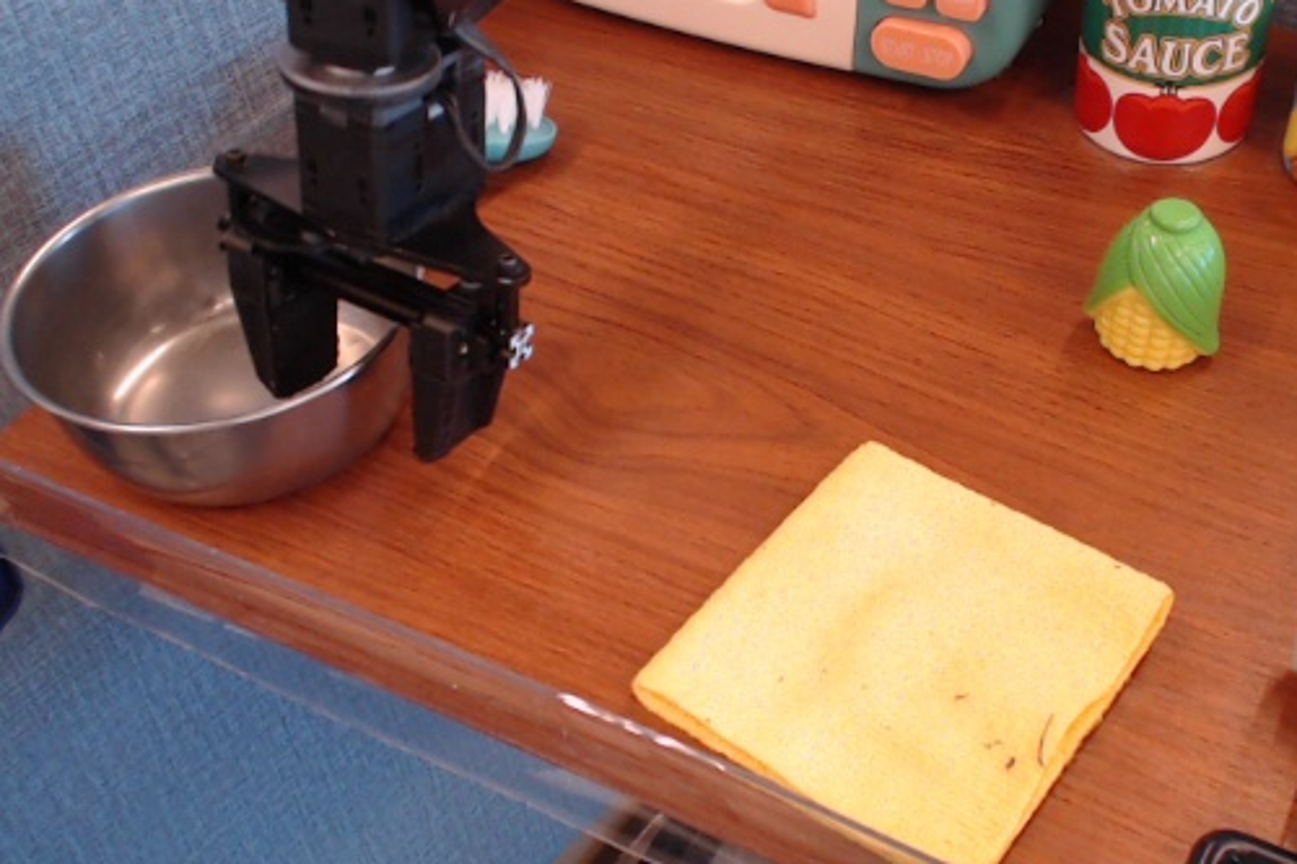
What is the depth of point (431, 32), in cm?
40.3
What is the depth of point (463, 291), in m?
0.417
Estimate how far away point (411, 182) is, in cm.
41.1
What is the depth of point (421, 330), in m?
0.413
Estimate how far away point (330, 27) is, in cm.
38.2
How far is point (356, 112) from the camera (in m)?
0.392
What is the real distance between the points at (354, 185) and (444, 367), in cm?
5.2
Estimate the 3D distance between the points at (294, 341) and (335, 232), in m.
0.057
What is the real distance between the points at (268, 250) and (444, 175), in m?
0.056
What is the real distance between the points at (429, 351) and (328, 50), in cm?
8.0
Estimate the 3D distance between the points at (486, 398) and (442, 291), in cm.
3.6
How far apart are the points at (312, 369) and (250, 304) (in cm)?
3.4
